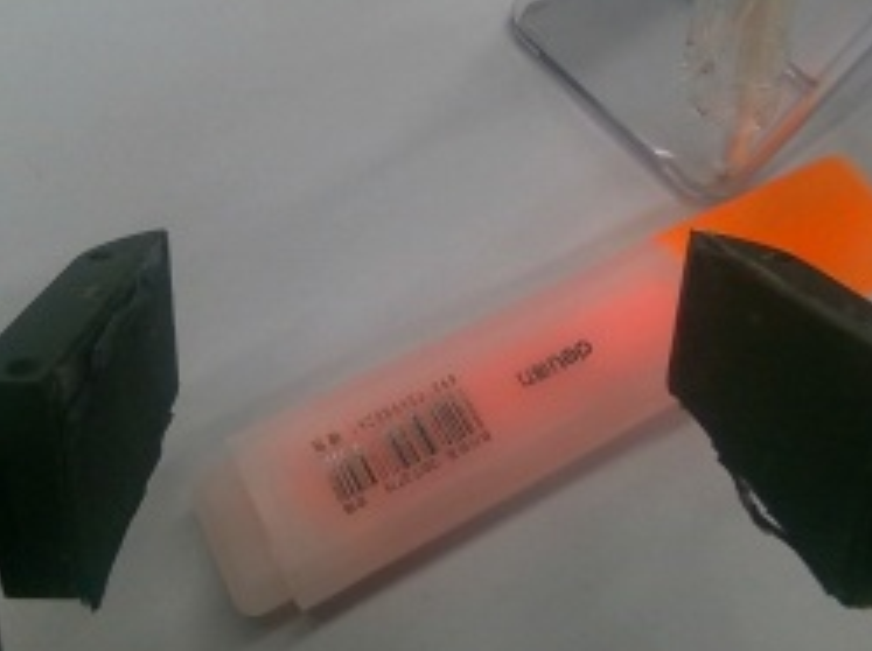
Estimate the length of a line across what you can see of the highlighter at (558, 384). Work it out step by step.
Real size ≈ 2.3 cm
Edges: (518, 304), (590, 448)
Apparent size = √((590 - 518)² + (448 - 304)²) = 161 px
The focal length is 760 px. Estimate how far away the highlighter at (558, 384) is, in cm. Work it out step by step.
Distance = focal length · real size / apparent size = 760 · 2.3 / 161 = 10.9 cm
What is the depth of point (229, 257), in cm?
13.5
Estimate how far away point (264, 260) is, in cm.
13.5
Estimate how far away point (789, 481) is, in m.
0.073
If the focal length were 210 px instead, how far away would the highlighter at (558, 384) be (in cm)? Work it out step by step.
Distance = focal length · real size / apparent size = 210 · 2.3 / 161 = 3.0 cm
